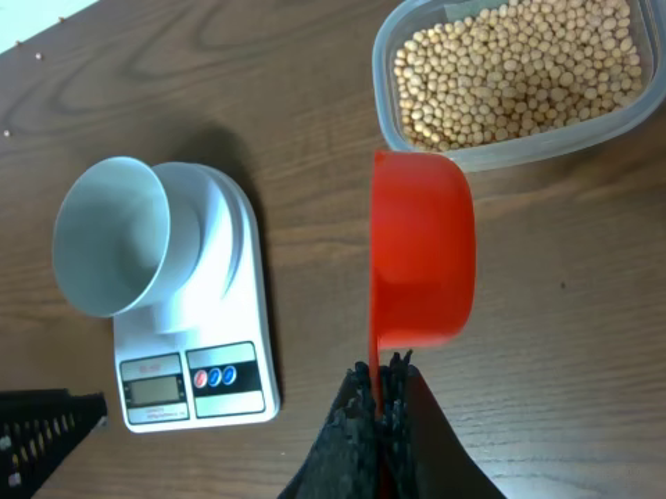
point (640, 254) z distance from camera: 26.4 centimeters
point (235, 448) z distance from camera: 37.1 centimeters
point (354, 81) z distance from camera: 36.8 centimeters
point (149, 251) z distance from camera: 38.4 centimeters
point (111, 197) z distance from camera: 37.2 centimeters
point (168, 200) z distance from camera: 32.7 centimeters
